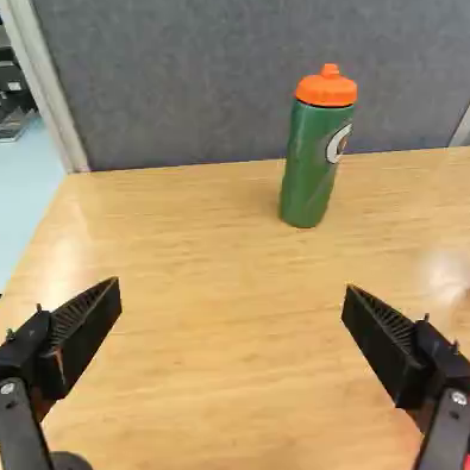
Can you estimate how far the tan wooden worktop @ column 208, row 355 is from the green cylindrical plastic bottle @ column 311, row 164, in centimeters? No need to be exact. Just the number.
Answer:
26
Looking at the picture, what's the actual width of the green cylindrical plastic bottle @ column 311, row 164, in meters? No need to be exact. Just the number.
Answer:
0.07
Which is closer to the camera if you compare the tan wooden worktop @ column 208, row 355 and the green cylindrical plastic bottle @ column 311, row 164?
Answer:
tan wooden worktop
